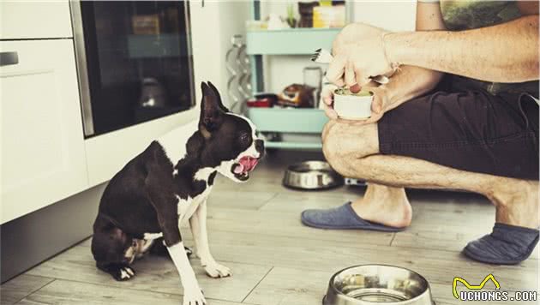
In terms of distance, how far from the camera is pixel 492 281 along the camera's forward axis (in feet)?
5.07

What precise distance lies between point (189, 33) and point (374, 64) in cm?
125

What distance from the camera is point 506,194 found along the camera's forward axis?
1667 mm

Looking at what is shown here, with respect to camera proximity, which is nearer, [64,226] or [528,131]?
[528,131]

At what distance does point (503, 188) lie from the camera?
1.67 metres

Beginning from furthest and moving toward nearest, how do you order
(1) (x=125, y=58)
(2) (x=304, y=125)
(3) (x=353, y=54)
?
(2) (x=304, y=125)
(1) (x=125, y=58)
(3) (x=353, y=54)

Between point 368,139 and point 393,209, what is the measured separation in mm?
323

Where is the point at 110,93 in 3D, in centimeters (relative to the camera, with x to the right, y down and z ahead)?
(-56, -21, 203)

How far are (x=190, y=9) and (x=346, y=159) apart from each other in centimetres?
107

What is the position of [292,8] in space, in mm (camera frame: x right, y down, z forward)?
(111, -704, 2836)

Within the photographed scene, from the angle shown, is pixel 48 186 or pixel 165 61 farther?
pixel 165 61

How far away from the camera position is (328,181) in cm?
246

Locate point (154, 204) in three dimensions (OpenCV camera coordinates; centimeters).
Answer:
(-29, 13, 147)

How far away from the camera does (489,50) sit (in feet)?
4.56

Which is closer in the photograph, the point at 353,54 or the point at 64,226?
the point at 353,54

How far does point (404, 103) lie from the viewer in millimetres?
1787

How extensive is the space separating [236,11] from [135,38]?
78 centimetres

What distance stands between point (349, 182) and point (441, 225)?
1.67ft

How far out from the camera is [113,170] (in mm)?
1972

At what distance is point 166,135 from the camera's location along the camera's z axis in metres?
1.51

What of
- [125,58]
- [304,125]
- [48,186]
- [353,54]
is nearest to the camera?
[353,54]

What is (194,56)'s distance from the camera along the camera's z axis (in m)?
2.49

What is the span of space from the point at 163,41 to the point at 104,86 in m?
0.51
